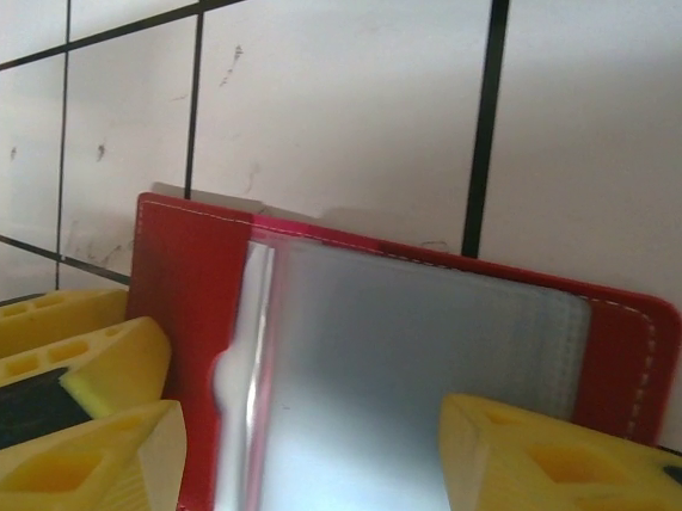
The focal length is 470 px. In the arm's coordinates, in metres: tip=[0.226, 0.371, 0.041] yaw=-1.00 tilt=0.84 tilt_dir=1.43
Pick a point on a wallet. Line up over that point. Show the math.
Wallet: at (321, 342)
Spot straight below the gripper: (377, 395)
Offset right in the image ≈ -0.015 m
Offset up in the image ≈ 0.011 m
Image right, in the arm's axes = (cos(yaw), sin(yaw)) = (cos(-1.00), sin(-1.00)) = (0.540, -0.841)
Image up, in the arm's axes = (-sin(yaw), cos(yaw)) = (0.841, 0.540)
Move = offset right * image right + offset up * image up = -0.015 * (0.540, -0.841) + 0.011 * (0.841, 0.540) = (0.001, 0.019) m
New position = tip + move = (0.226, 0.371) + (0.001, 0.019) = (0.227, 0.390) m
Length of the move = sqrt(0.001^2 + 0.019^2) = 0.019 m
Lined up to begin with (within 0.02 m)? 0.019 < 0.02, so yes
